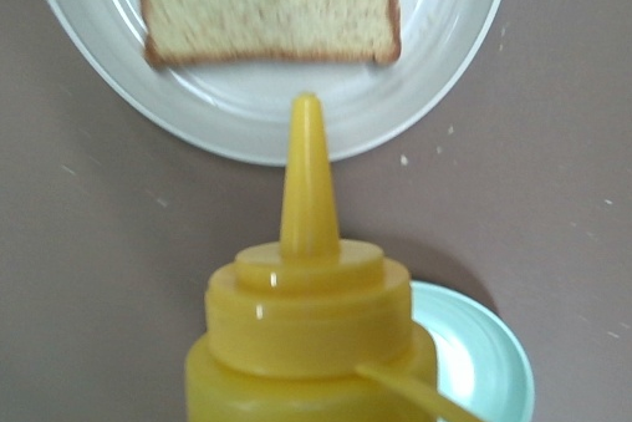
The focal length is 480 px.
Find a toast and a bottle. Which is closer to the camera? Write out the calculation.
Toast: pixel (270, 4), depth ≈ 21.1 cm
Bottle: pixel (305, 413), depth ≈ 8.0 cm
Compare the depths: 8.0 < 21.1
Closer: bottle
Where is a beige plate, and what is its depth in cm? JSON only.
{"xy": [424, 59], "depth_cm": 23.5}
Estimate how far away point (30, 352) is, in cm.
29.7
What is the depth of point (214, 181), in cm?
26.3
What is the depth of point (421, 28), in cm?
23.3
